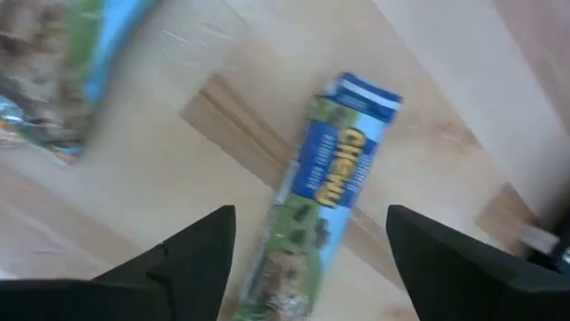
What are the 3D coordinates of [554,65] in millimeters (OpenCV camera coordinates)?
(138, -49, 158)

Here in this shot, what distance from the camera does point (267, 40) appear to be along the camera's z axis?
12.0 cm

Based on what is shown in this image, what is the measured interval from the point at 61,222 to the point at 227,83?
0.275 ft

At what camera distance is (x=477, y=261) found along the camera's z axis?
0.07 m

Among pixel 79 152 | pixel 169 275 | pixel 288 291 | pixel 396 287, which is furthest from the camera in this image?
pixel 396 287

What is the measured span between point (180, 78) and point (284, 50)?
1.64 inches

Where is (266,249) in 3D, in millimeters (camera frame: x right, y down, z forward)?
(-8, 39, 136)

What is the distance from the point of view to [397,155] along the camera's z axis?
0.15 m

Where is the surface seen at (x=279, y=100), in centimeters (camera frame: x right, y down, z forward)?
(-0.2, -2.4, 12.7)

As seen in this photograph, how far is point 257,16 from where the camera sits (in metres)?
0.12

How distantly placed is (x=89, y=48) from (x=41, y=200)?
6.2 centimetres

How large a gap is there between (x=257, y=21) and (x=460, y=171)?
0.13 metres

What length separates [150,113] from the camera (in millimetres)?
116

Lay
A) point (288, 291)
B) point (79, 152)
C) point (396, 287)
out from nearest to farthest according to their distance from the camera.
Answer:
point (79, 152) < point (288, 291) < point (396, 287)

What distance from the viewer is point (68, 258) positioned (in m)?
0.12

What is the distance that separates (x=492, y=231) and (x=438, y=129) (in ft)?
0.26

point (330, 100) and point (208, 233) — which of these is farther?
point (330, 100)

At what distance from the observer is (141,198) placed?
0.12m

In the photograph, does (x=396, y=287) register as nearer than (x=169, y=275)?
No

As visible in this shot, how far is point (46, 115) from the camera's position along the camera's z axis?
0.315 ft

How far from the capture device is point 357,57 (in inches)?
5.15

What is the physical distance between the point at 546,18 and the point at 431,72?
0.07 metres
